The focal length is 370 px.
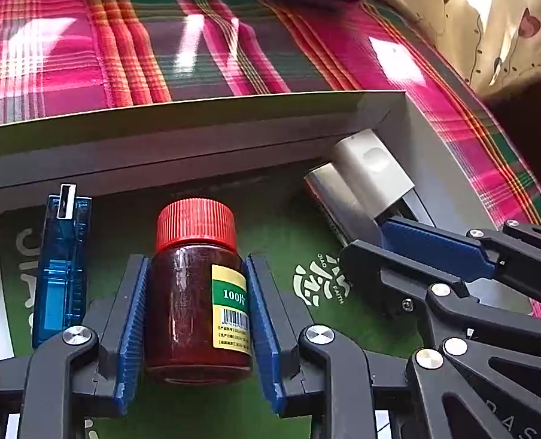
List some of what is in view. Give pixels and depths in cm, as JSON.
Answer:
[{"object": "red cap", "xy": [197, 223], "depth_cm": 11.3}, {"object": "shallow box", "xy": [159, 122], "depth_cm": 13.0}]

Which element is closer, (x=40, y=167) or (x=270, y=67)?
(x=40, y=167)

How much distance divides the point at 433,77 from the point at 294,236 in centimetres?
25.8

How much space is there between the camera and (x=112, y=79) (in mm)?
168

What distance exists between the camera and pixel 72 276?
0.096 meters

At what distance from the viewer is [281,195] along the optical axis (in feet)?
0.557

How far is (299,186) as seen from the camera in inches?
6.94

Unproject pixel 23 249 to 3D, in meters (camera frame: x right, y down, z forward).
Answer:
(-0.088, 0.014, 0.111)

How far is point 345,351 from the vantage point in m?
0.081

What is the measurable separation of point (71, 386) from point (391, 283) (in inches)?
4.34

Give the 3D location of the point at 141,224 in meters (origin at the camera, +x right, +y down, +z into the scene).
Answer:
(-0.049, 0.003, 0.136)

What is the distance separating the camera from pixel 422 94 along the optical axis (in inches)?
11.30

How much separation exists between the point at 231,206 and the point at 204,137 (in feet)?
0.103

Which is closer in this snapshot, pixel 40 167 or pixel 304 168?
pixel 40 167

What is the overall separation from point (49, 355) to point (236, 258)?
6.2 centimetres

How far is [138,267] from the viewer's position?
0.105 m

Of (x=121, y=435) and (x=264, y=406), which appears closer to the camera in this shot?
(x=121, y=435)

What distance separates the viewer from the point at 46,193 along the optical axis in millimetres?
124
